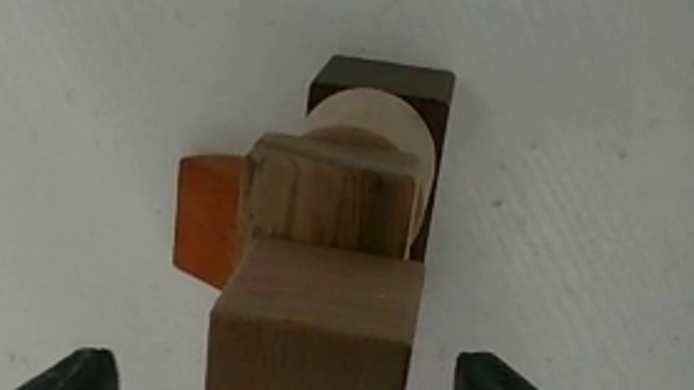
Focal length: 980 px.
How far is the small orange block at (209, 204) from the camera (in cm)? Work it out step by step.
Actual size: about 3.2 cm
Endpoints: (205, 283), (213, 155)
Size in pixels = sqrt((213 - 205)^2 + (283 - 155)^2) = 128 px
Depth = focal length * actual size / size in pixels = 980 * 3.2 / 128 = 24.5 cm
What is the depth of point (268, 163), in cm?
16.7
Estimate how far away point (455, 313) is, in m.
0.254
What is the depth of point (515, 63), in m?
0.228
